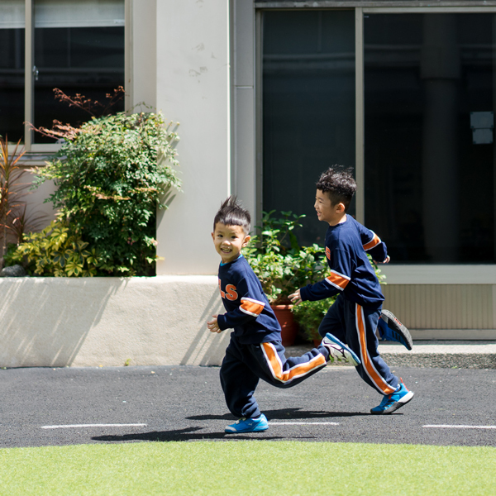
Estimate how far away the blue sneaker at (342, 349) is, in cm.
783.2
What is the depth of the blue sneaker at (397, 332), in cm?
874.2
